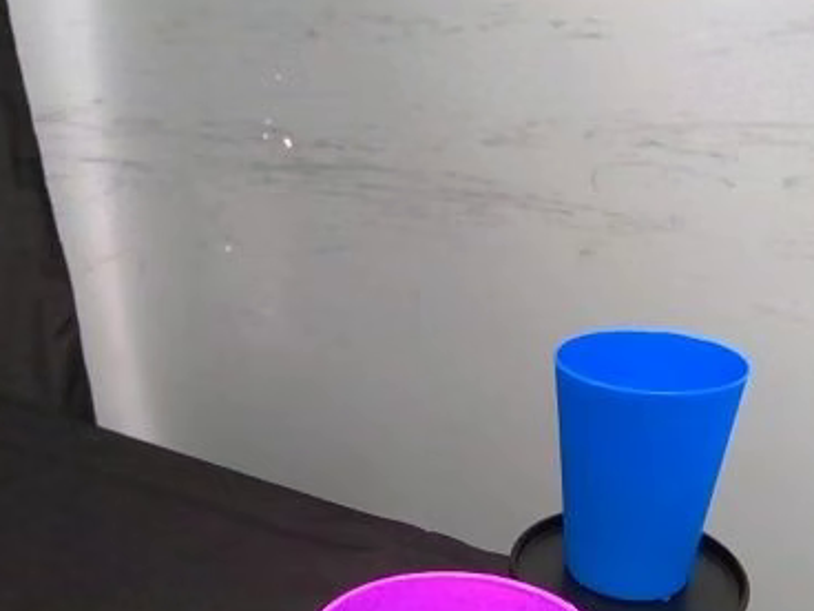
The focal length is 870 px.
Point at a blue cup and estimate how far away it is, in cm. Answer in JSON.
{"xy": [646, 399], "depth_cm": 26.5}
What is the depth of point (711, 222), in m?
0.663
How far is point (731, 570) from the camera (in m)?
0.319
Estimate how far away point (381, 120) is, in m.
0.779
